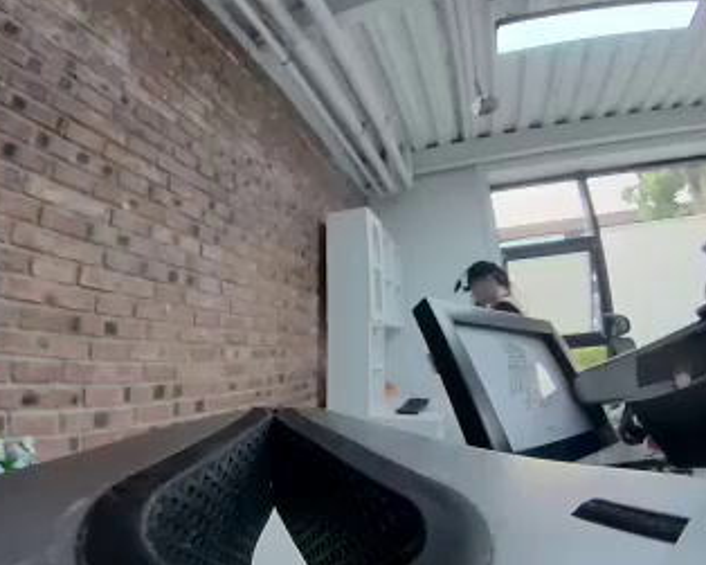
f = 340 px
Which one is more in the foreground, the surface at column 419, row 266 or the surface at column 95, row 345? Tell me briefly. Should be the surface at column 95, row 345.
Ranking the surface at column 437, row 419 and the surface at column 158, row 302 by distance from the camera, which comes out farther? Tell me briefly. The surface at column 437, row 419, I'd say.
Straight-line distance, the surface at column 158, row 302 to the surface at column 95, row 345? Tell me briefly. It comes to 0.23 metres.
is the camera less than 1 metre away from the surface at column 396, row 68 No.
Between the surface at column 82, row 388 and the surface at column 385, row 77, which is further from where the shot was taken? Tell me briefly. The surface at column 385, row 77 is farther.
What is the true 3D distance from the surface at column 385, row 77 to the surface at column 437, row 419? Tell me briefly. ~2.10 metres
